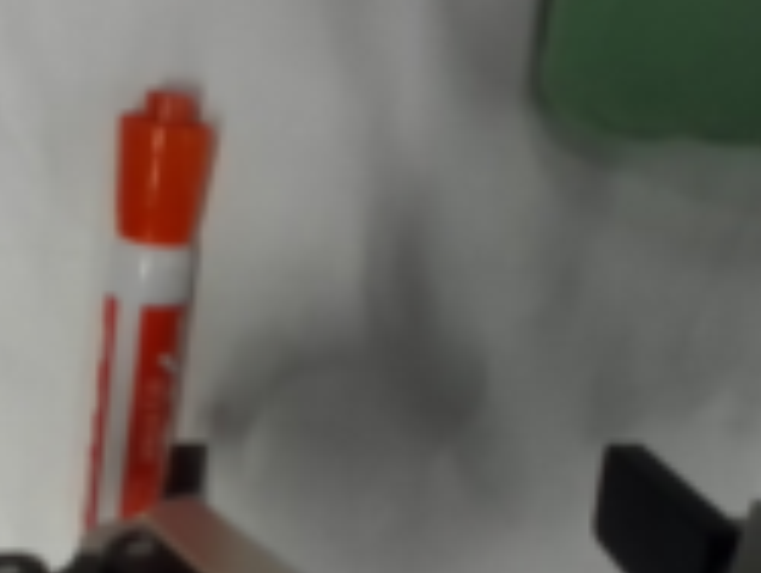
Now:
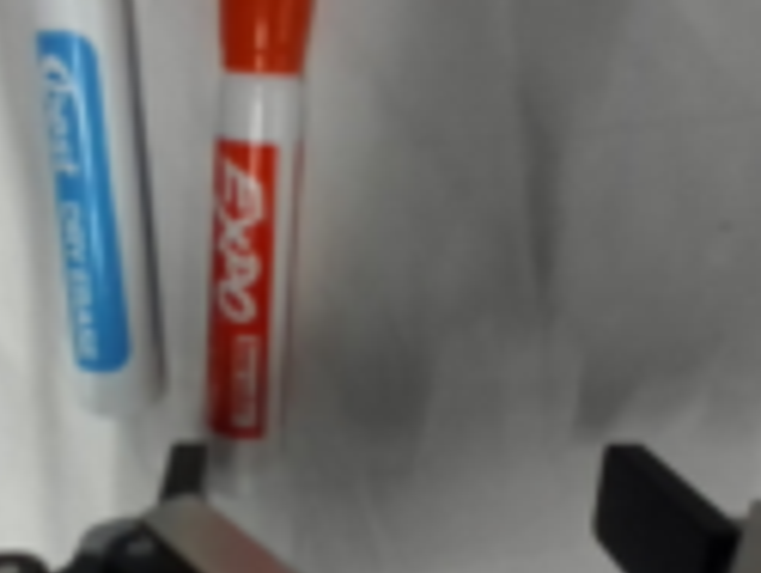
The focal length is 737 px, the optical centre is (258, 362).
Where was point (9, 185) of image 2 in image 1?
out of view
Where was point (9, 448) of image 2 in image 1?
out of view
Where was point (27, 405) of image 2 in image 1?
out of view
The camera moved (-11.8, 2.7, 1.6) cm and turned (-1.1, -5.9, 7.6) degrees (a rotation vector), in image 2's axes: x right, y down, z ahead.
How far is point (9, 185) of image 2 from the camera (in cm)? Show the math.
Same point in image 1: out of view, so can't triangulate
Estimated depth: about 15.8 cm
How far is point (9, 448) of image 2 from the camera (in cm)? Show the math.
Same point in image 1: out of view, so can't triangulate
Estimated depth: about 18.6 cm
